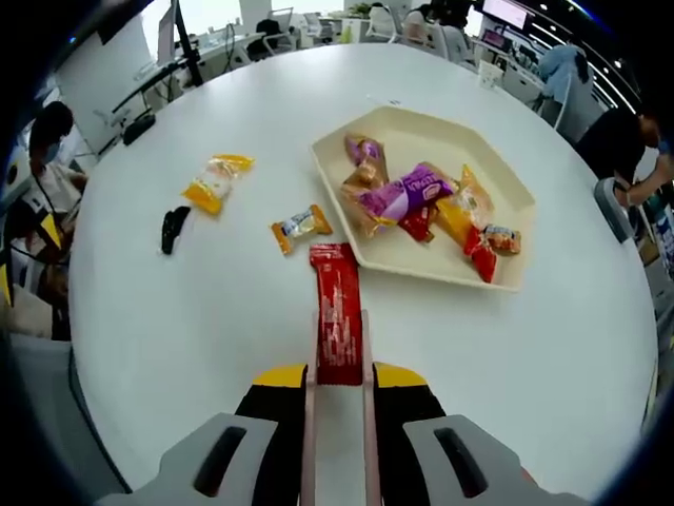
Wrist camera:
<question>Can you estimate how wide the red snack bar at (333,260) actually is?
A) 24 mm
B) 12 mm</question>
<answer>A</answer>
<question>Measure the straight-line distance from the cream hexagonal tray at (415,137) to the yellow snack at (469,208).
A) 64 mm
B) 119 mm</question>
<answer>B</answer>
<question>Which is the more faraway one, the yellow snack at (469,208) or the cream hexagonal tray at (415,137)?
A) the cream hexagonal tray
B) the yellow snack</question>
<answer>A</answer>
